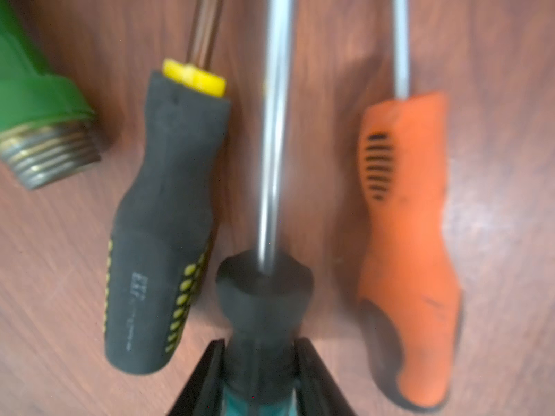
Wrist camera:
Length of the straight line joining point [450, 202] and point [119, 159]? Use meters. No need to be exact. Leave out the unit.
0.10

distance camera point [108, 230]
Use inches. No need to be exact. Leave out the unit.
3

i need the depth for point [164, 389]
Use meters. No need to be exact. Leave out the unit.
0.13

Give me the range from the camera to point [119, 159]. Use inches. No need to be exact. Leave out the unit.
3

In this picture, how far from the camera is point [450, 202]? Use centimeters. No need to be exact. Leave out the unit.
7

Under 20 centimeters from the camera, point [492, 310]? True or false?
True

